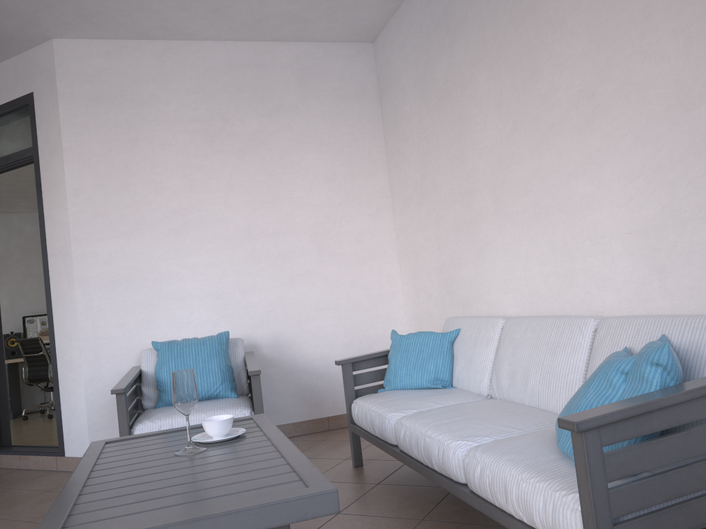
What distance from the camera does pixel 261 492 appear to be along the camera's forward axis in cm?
157

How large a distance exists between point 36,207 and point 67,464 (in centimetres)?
510

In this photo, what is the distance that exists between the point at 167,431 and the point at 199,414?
874mm

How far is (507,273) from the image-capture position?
3.22m

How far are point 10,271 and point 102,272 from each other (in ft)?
16.8

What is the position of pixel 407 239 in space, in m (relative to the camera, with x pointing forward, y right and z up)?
(4.49, 0.40, 0.18)

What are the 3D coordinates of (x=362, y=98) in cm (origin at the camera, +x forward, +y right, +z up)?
(472, 8, 129)

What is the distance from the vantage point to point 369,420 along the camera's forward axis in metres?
3.03

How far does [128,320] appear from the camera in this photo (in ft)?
13.5

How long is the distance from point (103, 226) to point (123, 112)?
0.81 metres

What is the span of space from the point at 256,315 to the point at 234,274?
0.33 metres

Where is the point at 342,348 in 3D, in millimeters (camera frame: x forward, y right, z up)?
(4508, -79, -618)

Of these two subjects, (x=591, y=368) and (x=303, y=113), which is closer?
(x=591, y=368)

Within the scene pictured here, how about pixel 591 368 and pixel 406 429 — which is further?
pixel 406 429

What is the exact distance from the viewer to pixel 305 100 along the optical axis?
4591mm

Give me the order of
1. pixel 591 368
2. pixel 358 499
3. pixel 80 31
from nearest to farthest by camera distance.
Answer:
pixel 591 368 → pixel 358 499 → pixel 80 31

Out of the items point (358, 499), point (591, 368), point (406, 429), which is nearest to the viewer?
point (591, 368)

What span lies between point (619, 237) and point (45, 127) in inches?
146

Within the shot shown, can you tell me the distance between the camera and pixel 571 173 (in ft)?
8.69

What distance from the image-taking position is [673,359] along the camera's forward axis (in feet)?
5.15

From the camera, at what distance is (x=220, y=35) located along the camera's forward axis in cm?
435

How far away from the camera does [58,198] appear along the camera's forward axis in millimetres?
4105

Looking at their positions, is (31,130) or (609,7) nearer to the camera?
(609,7)
